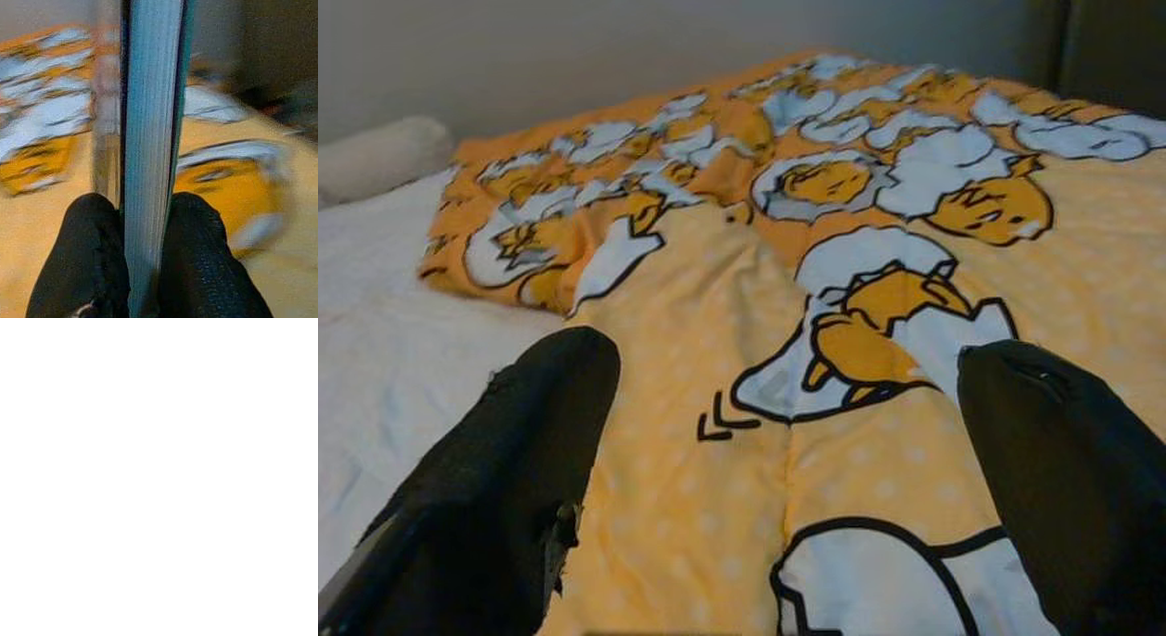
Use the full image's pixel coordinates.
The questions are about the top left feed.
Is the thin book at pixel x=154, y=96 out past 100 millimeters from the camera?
No
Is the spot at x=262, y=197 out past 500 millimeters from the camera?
No
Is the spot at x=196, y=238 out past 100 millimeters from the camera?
No
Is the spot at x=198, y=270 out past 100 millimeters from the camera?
No
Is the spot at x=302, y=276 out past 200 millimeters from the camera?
Yes
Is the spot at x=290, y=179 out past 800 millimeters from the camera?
No
